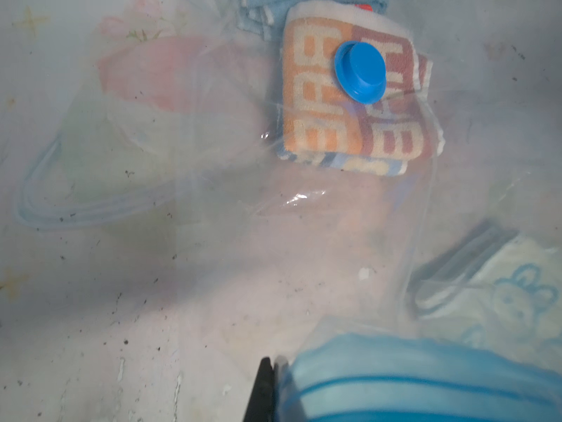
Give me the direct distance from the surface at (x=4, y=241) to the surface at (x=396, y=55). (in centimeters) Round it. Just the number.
37
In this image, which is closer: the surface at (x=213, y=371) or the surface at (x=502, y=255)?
surface at (x=213, y=371)
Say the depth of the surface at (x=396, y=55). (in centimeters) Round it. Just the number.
25
